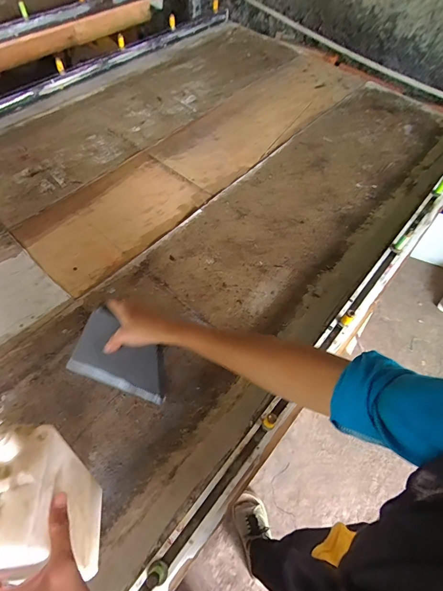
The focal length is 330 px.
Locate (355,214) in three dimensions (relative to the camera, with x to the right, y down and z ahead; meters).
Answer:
(0.290, -0.175, 0.716)

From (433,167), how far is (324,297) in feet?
1.788

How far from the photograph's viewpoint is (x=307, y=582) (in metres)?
0.372

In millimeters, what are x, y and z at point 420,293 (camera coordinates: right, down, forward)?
(1037, -9, 1720)

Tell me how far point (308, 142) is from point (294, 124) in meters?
0.070

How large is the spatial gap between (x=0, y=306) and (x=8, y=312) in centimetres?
2.2

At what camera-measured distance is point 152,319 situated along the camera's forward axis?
16.70 inches

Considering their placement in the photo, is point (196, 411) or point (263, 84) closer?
point (196, 411)

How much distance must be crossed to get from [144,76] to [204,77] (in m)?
0.175

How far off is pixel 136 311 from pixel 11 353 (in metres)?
0.239

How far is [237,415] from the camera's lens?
0.494 m

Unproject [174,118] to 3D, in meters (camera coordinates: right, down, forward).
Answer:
(-0.123, -0.463, 0.862)

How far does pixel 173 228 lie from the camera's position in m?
0.678

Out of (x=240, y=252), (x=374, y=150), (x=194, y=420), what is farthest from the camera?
(x=374, y=150)

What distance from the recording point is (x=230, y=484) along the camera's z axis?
1.372 feet

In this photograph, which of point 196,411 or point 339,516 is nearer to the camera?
point 196,411

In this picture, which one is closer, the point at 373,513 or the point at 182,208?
the point at 182,208

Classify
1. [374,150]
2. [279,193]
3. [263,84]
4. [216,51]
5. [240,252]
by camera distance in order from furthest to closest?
[216,51] > [263,84] > [374,150] > [279,193] > [240,252]

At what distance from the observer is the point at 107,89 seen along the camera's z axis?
90.7 cm

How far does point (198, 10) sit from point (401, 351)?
2.269 meters

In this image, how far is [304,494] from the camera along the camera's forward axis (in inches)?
45.31

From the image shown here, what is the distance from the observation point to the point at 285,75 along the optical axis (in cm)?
98.1

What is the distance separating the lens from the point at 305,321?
58.1cm
